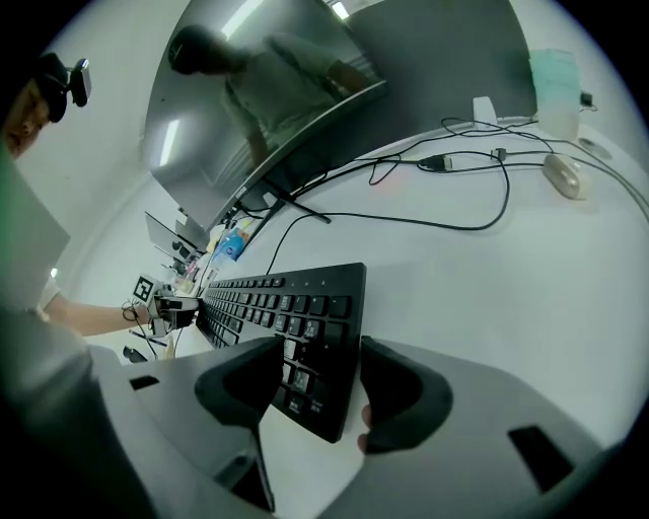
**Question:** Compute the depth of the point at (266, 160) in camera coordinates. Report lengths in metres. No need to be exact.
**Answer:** The point at (266, 160) sits about 0.22 m away.

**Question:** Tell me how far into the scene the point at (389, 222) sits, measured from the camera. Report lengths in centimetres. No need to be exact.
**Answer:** That's 16 cm.

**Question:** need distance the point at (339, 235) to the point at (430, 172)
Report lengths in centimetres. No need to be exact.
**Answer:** The distance is about 15 cm.

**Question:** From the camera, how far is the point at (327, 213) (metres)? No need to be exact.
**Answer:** That's 0.24 m.

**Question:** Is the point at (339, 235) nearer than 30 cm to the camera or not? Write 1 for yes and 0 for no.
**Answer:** 1

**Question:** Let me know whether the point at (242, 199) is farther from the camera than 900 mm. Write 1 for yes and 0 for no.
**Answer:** 0

